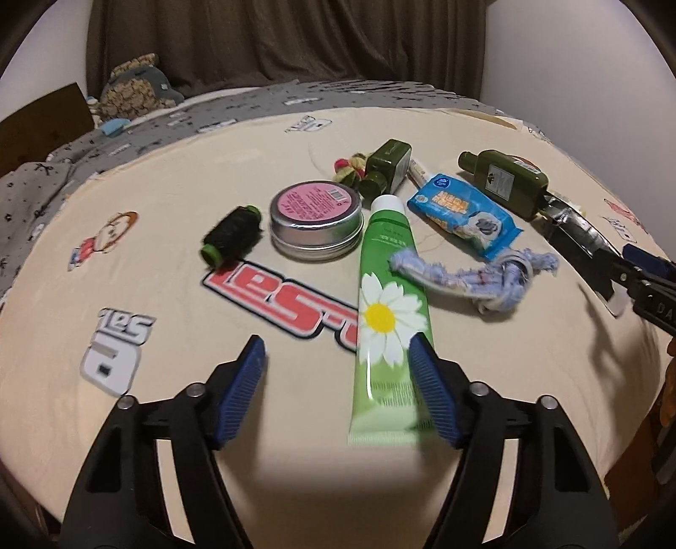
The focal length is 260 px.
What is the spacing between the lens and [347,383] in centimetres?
11.8

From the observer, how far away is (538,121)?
100.6cm

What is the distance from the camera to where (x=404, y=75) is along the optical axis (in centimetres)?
123.4

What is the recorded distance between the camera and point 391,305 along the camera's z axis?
136mm

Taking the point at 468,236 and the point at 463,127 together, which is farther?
the point at 463,127

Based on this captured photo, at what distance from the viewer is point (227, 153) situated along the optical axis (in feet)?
1.086

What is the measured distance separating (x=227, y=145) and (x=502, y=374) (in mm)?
439

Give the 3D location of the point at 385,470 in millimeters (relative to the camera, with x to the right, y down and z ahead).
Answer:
(21, 87, 88)

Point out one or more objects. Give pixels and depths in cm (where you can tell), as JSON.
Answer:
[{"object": "wooden headboard", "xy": [42, 123]}, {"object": "blue packet", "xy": [465, 213], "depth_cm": 18.2}, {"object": "frayed blue rope", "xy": [478, 275]}, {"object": "cream bedsheet", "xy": [186, 345], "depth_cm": 12.9}, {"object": "green daisy tube", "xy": [389, 313], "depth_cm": 13.3}, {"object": "black thread spool", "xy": [230, 235]}]

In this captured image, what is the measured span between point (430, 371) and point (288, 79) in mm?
1479

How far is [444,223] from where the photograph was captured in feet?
0.613

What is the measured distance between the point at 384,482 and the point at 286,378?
7.0 cm

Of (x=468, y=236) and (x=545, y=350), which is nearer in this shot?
(x=545, y=350)

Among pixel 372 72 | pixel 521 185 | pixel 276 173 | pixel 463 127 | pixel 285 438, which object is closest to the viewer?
pixel 285 438

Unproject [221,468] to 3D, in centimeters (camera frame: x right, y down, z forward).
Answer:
(-5.4, 9.1, 8.5)

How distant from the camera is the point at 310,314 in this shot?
0.479ft

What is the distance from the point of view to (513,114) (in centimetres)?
117.5

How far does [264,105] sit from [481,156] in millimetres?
564
